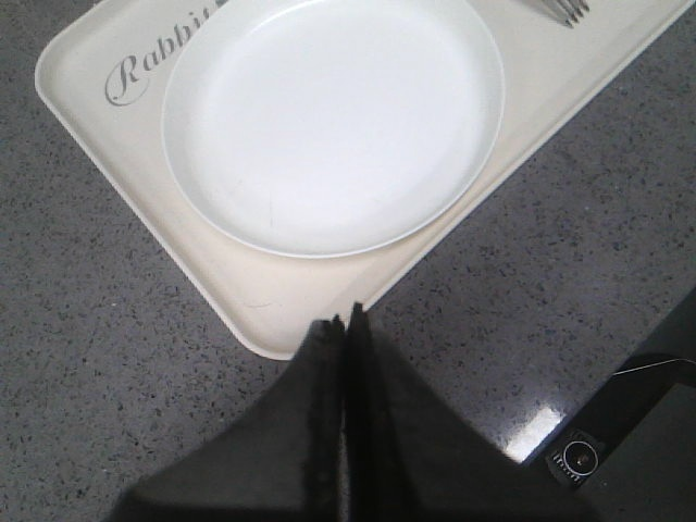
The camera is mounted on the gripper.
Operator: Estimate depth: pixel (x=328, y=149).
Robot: approx. 29.5 centimeters
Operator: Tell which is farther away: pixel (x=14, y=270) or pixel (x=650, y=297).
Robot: pixel (x=14, y=270)
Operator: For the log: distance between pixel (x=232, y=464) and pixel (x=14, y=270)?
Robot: approx. 29.8 centimeters
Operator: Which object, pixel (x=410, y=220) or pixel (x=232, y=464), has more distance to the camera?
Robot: pixel (x=410, y=220)
